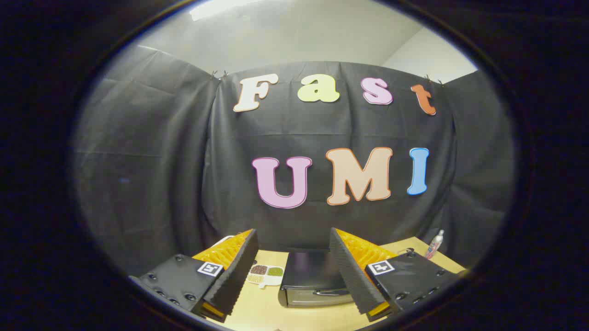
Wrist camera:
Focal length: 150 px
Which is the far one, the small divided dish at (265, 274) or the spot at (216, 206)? The spot at (216, 206).
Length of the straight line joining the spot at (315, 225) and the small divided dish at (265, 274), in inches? 15.1 inches.
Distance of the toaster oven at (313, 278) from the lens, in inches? 14.2 inches.
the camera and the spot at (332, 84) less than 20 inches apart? No.
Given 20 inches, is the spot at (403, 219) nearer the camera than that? No.
